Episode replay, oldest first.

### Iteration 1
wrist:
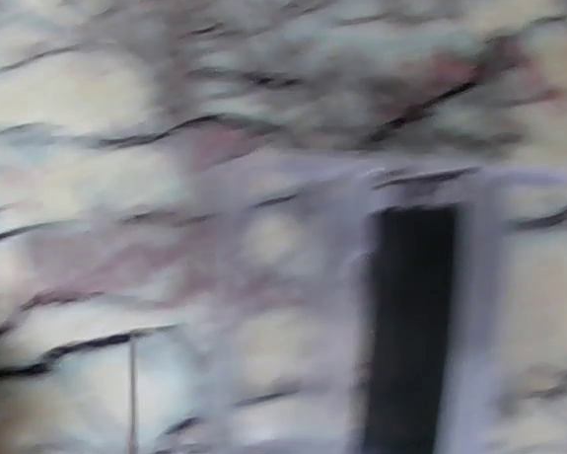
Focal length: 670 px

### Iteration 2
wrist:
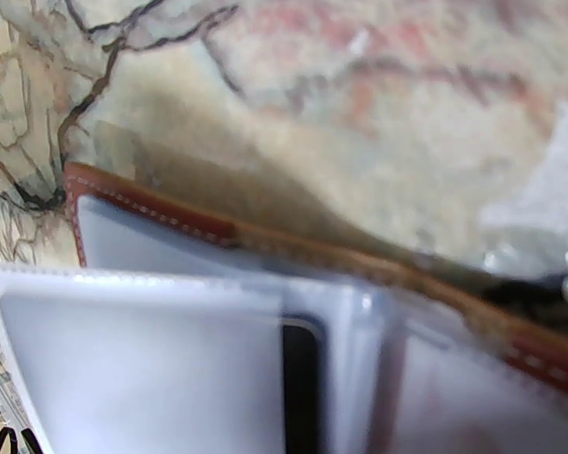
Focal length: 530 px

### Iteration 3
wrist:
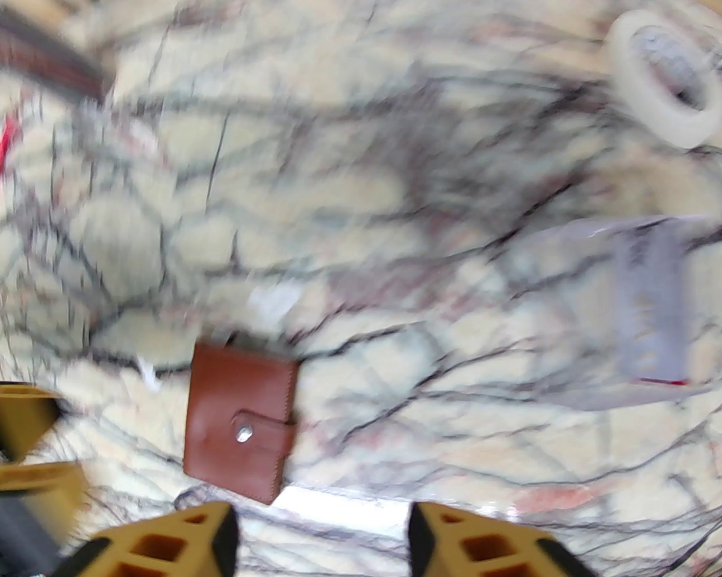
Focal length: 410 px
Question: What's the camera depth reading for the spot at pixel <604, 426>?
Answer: I'd say 22.2 cm.

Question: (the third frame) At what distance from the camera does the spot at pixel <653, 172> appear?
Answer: Around 22.7 cm.

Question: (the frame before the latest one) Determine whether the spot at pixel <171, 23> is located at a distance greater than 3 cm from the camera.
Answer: Yes.

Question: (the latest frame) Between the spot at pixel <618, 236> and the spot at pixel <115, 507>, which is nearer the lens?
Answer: That's the spot at pixel <618, 236>.

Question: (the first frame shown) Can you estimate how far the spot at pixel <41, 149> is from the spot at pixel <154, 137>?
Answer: Straight line: 4.3 cm.

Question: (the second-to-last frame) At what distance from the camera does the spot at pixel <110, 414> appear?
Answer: The depth is 8.3 cm.

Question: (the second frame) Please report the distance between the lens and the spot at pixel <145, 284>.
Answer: Roughly 7.1 cm from the viewpoint.

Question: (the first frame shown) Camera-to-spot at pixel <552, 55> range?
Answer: I'd say 22.5 cm.

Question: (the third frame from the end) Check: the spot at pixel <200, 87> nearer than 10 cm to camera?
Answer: No.

